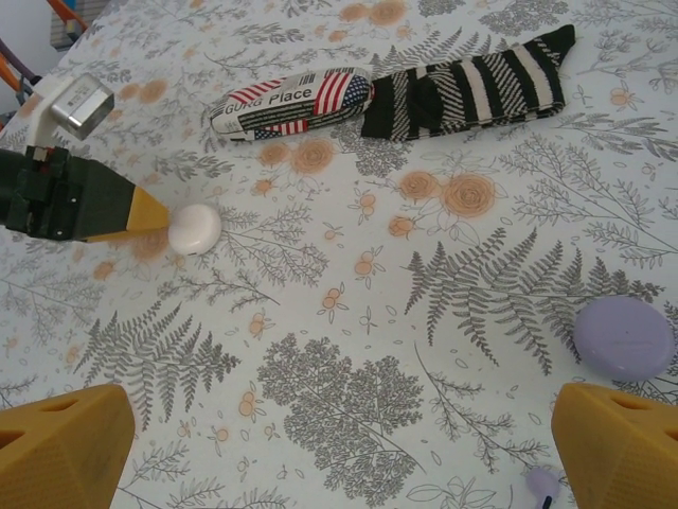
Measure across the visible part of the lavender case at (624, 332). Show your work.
Actual size ≈ 4.9 cm
Edges: (624, 296), (624, 381)
Apparent size = 381 - 296 = 85 px
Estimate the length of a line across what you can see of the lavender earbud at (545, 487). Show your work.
Actual size ≈ 1.6 cm
Edges: (528, 487), (559, 487)
Apparent size = 559 - 528 = 31 px
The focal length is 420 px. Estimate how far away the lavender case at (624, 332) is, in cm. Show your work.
Depth = focal length * actual size / apparent size = 420 * 4.9 / 85 = 24.2 cm
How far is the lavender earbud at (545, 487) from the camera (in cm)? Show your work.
Depth = focal length * actual size / apparent size = 420 * 1.6 / 31 = 21.7 cm
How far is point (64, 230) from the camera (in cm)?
30.4
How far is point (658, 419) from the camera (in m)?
0.07
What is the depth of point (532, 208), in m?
0.30
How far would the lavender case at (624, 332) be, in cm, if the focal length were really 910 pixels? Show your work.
Depth = focal length * actual size / apparent size = 910 * 4.9 / 85 = 52.5 cm
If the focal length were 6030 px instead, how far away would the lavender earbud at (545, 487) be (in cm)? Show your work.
Depth = focal length * actual size / apparent size = 6030 * 1.6 / 31 = 311.2 cm
